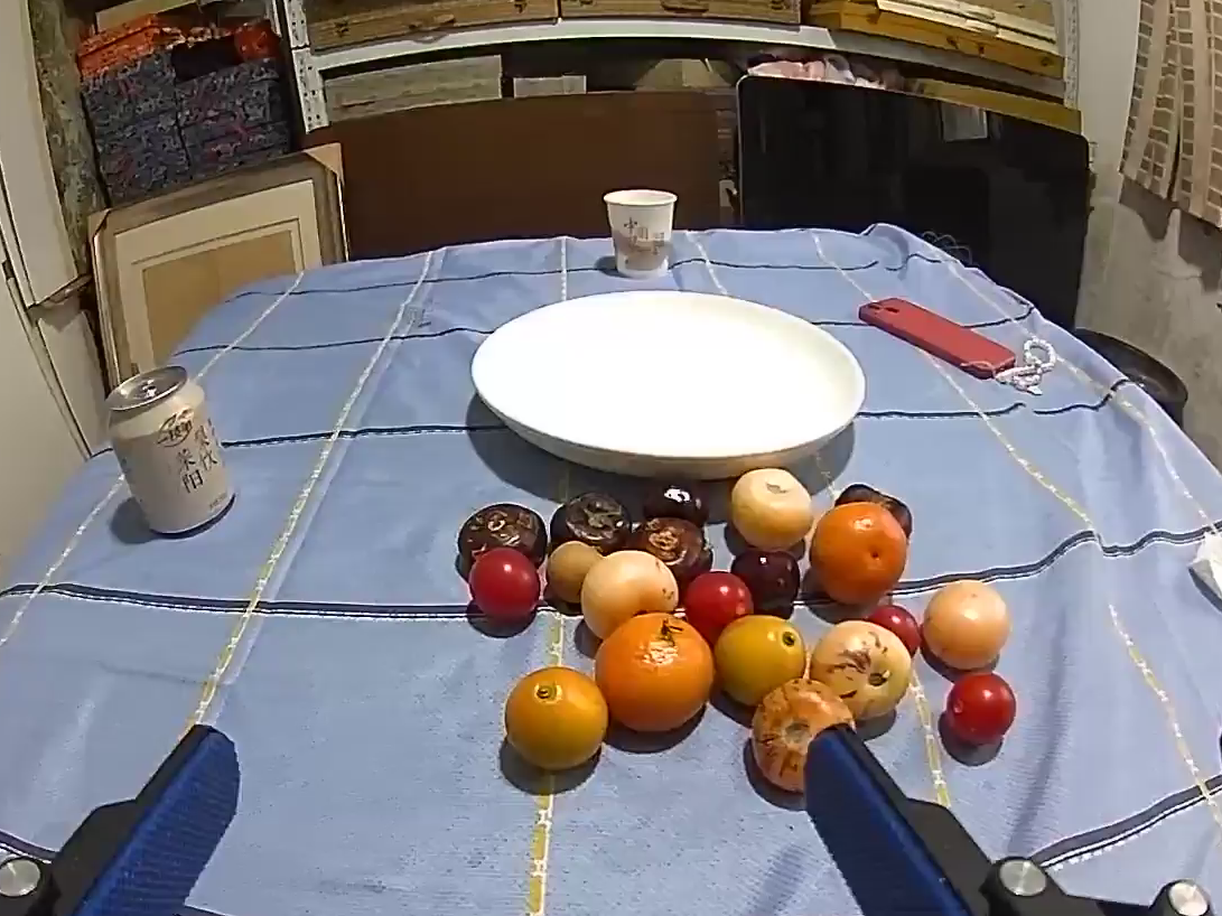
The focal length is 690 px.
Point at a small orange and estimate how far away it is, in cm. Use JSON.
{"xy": [651, 670], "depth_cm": 24.5}
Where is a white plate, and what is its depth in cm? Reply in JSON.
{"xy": [700, 386], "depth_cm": 45.6}
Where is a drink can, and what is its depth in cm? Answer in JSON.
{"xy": [166, 442], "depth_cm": 35.2}
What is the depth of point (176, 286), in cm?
136.6
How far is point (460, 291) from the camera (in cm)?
66.8
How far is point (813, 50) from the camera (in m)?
1.17
